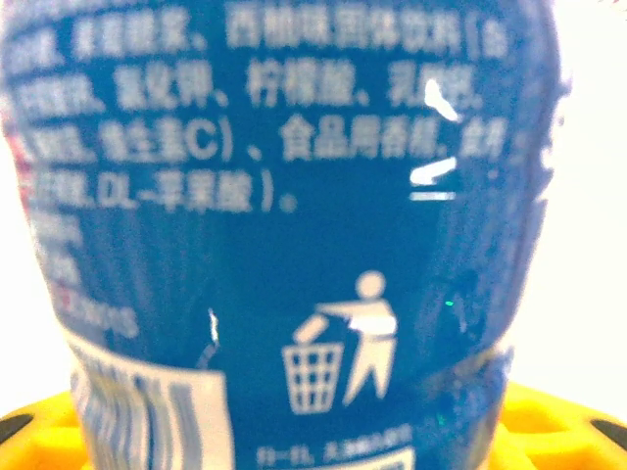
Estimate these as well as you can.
Check whether the distance from the camera to the spot at pixel (49, 383) is below 50 centimeters.
yes

In the actual world, the spot at pixel (32, 307) is how far from the spot at pixel (14, 216)? Tell me briefly.
Roughly 5.9 centimeters.

Compared with the spot at pixel (32, 307), is the spot at pixel (605, 433) farther from the camera?
no

quick q: the spot at pixel (80, 409) farther from cam than the spot at pixel (14, 216)?
no

Find the depth of the spot at pixel (43, 298). Tell me briefly.
Roughly 24.1 centimeters from the viewpoint.

